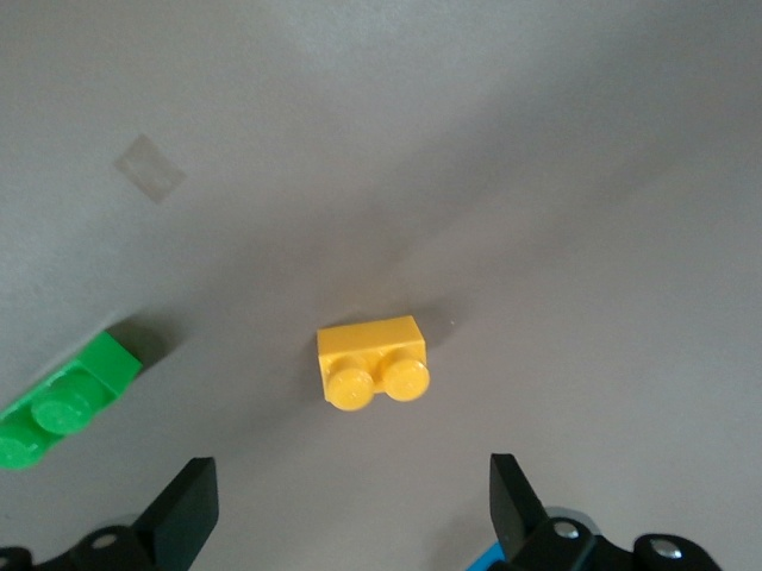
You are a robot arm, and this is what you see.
**If you widened the canvas to add room next to the green two-stud brick located at [67, 399] on the side away from the yellow block located at [372, 357], which edge would you extend, left or right?
a. left
b. right**
a. left

**As a shutter curtain closes across the frame starting from the right, which is hidden last, the green two-stud brick located at [67, 399] or the yellow block located at [372, 357]?
a. the yellow block
b. the green two-stud brick**
b. the green two-stud brick

